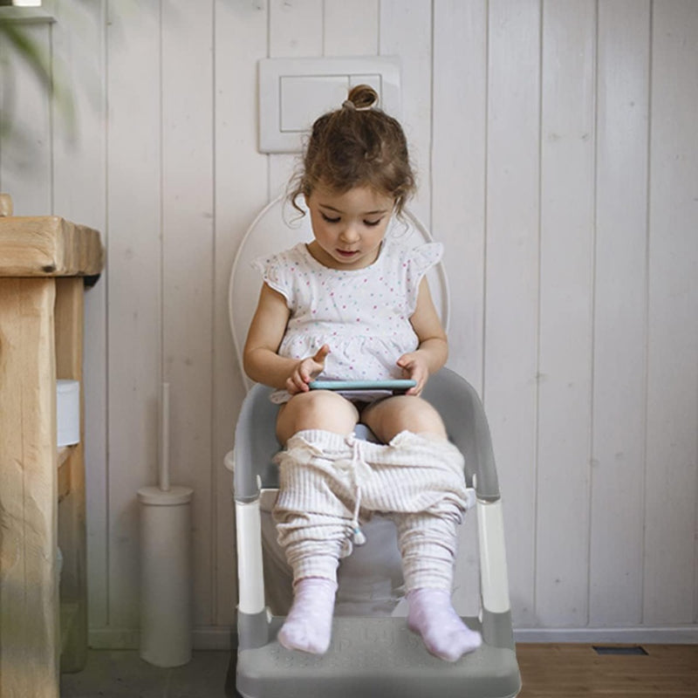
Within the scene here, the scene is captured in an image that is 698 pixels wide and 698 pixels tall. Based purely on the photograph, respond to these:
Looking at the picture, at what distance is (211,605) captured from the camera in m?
1.62

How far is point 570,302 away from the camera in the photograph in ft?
5.15

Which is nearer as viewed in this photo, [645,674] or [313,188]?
[313,188]

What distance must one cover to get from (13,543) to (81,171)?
2.30ft

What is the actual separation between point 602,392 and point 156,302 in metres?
0.86

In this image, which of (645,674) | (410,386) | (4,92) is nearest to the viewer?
(4,92)

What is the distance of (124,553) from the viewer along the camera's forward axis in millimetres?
1606

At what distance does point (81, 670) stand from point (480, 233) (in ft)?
3.54

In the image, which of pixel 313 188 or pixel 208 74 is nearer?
pixel 313 188

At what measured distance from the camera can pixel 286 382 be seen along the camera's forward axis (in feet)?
3.75

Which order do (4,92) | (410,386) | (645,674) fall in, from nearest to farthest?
(4,92) → (410,386) → (645,674)

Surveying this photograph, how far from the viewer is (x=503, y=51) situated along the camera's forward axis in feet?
5.06

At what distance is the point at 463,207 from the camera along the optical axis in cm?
156

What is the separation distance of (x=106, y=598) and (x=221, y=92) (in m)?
0.96

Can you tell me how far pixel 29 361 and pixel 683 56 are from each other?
1247 mm

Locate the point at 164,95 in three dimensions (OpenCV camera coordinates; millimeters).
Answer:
(-341, -468, 1552)

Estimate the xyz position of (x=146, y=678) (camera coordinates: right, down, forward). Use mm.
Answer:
(-355, 576, 1471)

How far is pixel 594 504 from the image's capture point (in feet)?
5.24

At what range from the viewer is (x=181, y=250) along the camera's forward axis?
5.16 feet

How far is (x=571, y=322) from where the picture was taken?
157 centimetres

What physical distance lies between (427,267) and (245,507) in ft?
1.65

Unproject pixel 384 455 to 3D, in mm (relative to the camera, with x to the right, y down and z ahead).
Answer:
(41, 123, 977)

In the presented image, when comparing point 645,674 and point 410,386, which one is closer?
point 410,386
